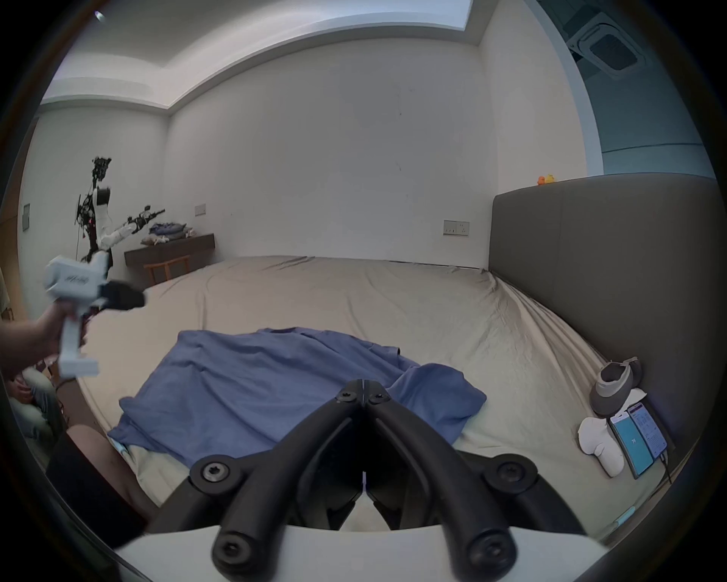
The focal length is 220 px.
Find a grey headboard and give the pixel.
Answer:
(610,275)

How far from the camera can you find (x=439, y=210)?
126.5 centimetres

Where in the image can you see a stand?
[97, 213]

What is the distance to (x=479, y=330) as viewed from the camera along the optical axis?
531mm

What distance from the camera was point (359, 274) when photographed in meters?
1.077

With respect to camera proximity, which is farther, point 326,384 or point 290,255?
point 290,255

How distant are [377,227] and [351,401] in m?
1.372

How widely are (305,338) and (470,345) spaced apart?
385 millimetres

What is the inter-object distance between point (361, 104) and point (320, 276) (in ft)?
3.982

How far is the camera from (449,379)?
28.6 centimetres

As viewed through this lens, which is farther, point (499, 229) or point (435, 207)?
point (435, 207)

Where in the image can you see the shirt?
(276, 385)

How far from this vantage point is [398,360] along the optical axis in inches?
15.55

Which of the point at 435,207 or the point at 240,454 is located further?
the point at 435,207

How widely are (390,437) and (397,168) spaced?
144.6 cm

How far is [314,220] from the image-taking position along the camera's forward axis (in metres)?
1.424

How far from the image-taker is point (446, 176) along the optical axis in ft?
3.881

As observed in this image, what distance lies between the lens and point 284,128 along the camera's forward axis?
1.222 meters

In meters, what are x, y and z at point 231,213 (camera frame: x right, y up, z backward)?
(-1.108, 0.648, -1.506)

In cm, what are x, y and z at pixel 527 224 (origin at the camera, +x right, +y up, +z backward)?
(74.1, 30.2, -75.6)
